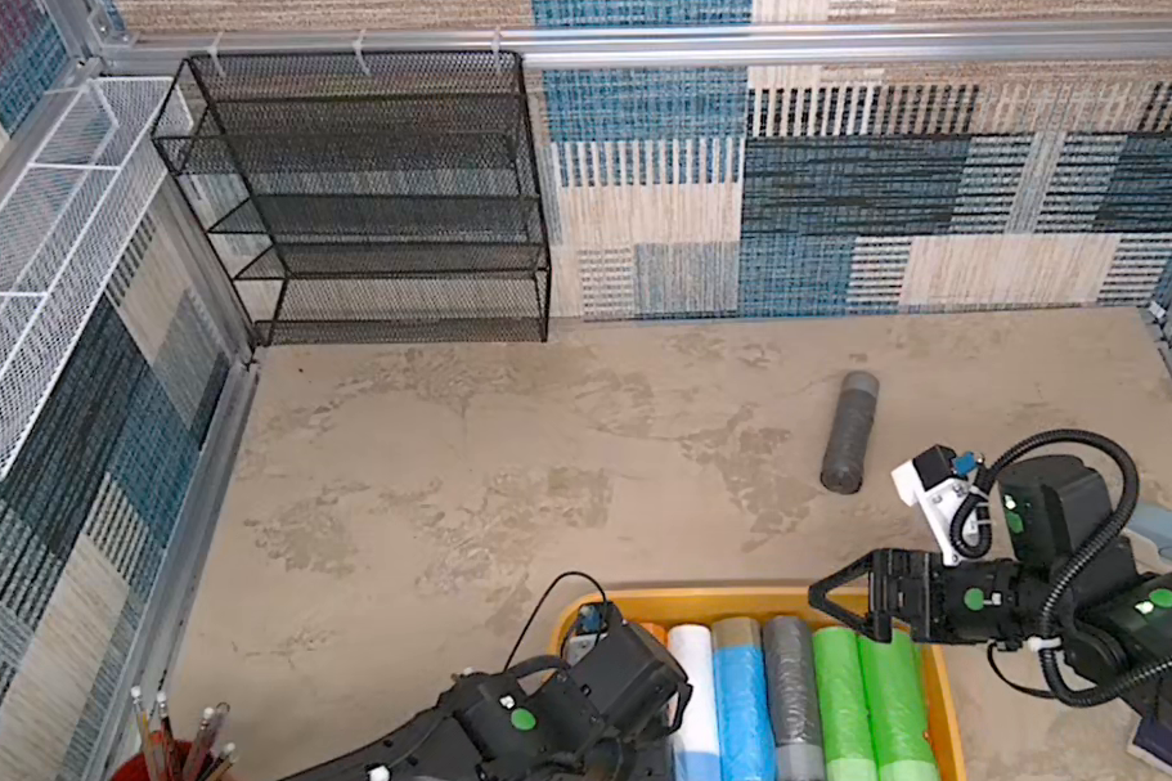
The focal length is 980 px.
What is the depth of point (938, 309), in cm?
127.1
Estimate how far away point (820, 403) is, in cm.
115.0
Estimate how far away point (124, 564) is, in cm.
100.7
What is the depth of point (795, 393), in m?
1.15
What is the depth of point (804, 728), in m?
0.82
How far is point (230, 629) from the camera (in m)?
0.99
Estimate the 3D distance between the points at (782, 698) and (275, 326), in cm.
71.3
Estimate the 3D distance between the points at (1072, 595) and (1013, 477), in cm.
8.5
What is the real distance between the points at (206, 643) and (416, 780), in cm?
56.2
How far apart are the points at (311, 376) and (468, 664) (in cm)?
68.2
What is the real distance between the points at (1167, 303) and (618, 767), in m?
0.95
